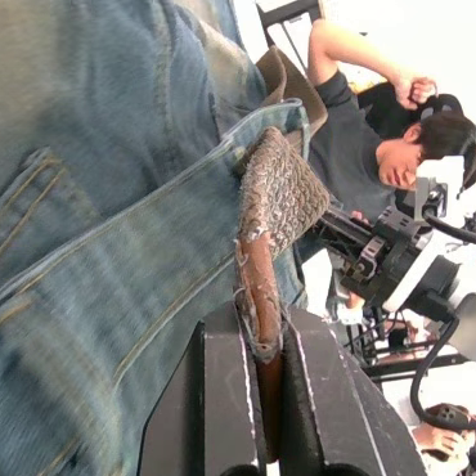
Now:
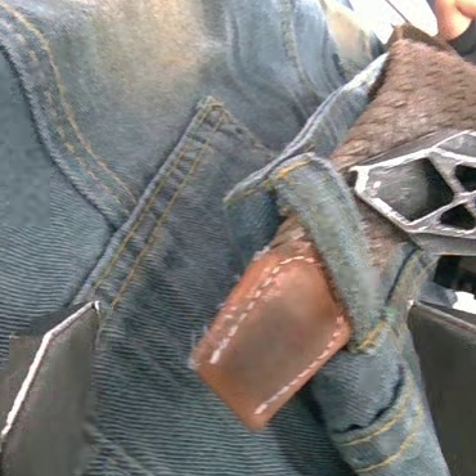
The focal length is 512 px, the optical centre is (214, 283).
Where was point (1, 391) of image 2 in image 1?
on the gripper
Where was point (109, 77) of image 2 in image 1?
out of view
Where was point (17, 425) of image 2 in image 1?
on the gripper
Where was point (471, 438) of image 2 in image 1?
on the gripper
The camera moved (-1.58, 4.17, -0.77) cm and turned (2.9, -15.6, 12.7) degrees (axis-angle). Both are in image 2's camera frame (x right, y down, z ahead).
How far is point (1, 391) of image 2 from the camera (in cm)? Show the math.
Match in image 1: it moves with the camera, so can't triangulate
Depth by eye ≈ 7.0 cm
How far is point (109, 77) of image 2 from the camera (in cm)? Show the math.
Match in image 1: out of view, so can't triangulate
Depth by eye ≈ 15.0 cm
